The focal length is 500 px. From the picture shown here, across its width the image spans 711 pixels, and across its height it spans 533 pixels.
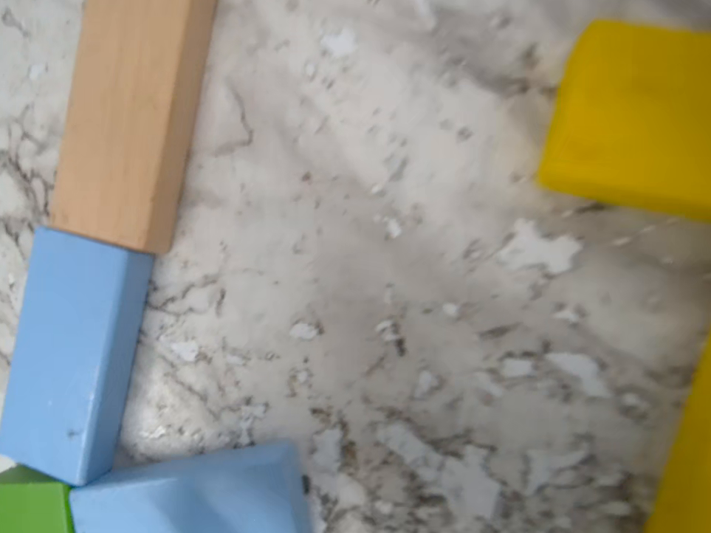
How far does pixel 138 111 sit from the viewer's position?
0.120 meters

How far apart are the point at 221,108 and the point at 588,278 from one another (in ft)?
0.322

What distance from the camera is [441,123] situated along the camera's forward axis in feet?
0.422

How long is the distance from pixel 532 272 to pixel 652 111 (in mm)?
36

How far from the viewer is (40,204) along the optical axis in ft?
0.448

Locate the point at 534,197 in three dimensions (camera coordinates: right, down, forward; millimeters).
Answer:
(40, -14, 127)

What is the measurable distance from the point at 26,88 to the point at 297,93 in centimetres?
8.3

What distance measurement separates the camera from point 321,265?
0.129 meters

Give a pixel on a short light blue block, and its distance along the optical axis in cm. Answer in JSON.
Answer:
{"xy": [75, 355], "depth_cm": 11.8}

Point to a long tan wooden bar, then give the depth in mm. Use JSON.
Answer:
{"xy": [144, 60], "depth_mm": 120}

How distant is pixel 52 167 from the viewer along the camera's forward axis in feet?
0.448

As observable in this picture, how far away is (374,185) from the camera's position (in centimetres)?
12.9

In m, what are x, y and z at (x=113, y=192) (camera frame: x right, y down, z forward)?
(-0.062, -0.018, 0.119)

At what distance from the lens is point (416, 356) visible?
12.7 cm

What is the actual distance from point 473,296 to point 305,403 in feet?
0.160

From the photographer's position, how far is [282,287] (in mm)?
130
